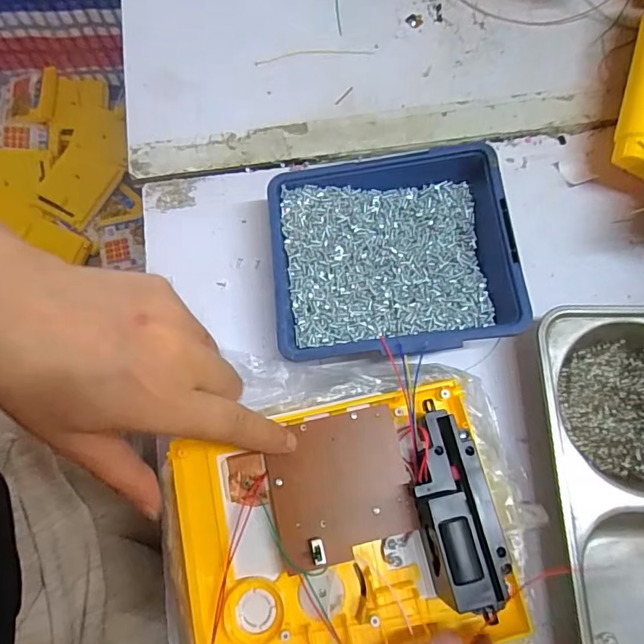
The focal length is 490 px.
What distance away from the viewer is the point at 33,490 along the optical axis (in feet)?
1.127

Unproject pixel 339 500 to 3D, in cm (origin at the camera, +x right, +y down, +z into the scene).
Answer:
(0.9, 9.5, 26.3)

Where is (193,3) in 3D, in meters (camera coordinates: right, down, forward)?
(-0.108, -0.267, 0.416)

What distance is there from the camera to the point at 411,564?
26.4 cm

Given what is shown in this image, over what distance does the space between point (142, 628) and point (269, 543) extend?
0.544ft

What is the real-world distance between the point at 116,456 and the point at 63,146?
3.510ft

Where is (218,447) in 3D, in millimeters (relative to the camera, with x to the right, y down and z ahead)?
(-58, 71, 280)

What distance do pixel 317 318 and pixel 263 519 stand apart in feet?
0.386

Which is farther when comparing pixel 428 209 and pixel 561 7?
pixel 561 7

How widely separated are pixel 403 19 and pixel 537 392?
31.2 centimetres

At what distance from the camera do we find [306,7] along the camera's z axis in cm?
40.3

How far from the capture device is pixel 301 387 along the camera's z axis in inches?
11.21

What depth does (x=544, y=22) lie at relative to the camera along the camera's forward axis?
401 mm

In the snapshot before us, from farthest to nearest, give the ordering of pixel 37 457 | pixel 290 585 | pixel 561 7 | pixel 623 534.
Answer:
pixel 561 7
pixel 37 457
pixel 623 534
pixel 290 585

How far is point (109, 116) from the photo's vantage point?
1101 millimetres

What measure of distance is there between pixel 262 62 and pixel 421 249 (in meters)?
0.209

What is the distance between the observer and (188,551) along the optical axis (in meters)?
0.261

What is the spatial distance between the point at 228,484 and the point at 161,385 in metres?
0.091

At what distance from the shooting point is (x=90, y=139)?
1.083 metres

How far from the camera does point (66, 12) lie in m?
0.992

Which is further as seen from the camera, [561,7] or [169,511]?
[561,7]

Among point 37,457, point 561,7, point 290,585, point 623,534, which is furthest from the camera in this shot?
point 561,7
